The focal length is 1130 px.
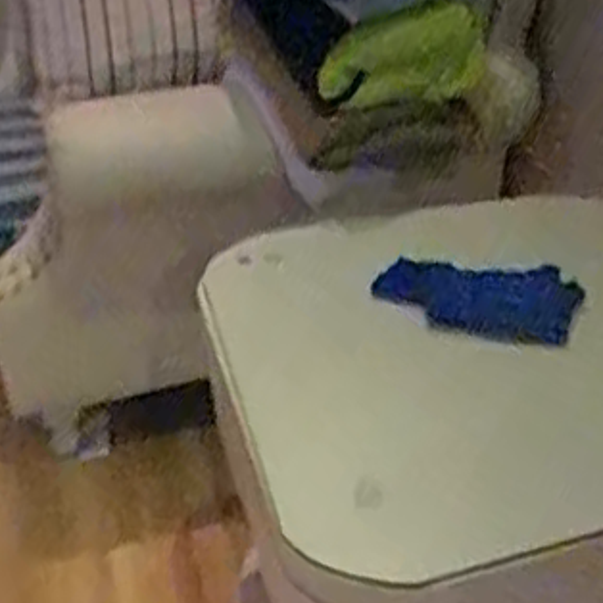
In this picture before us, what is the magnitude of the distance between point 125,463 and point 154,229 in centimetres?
37.3

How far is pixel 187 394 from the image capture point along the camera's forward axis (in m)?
1.624

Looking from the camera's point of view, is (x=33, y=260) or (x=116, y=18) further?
(x=116, y=18)

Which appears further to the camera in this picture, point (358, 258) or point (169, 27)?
point (169, 27)

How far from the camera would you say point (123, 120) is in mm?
1725

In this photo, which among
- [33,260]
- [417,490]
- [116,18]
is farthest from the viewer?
[116,18]

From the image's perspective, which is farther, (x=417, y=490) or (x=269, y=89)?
(x=269, y=89)

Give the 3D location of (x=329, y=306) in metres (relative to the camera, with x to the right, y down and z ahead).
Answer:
(0.030, 0.005, 1.242)

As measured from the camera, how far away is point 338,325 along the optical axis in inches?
48.63

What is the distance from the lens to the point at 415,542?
1124 mm

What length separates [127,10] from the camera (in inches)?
69.00

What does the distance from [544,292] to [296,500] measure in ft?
1.157

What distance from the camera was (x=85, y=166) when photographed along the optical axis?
1.753m

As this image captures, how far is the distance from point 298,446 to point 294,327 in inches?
5.19

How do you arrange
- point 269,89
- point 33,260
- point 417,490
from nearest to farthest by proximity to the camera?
point 417,490 < point 269,89 < point 33,260

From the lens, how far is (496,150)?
137.4 cm

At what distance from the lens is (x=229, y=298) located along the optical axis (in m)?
1.309

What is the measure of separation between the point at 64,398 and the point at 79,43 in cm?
56.3

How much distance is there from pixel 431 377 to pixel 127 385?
654mm

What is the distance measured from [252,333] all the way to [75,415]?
0.552m

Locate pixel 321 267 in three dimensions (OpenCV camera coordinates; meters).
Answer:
(0.022, -0.037, 1.260)

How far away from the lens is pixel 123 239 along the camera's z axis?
5.503 ft

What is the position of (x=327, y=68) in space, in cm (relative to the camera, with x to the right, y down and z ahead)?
(2.7, -24.6, 120.3)
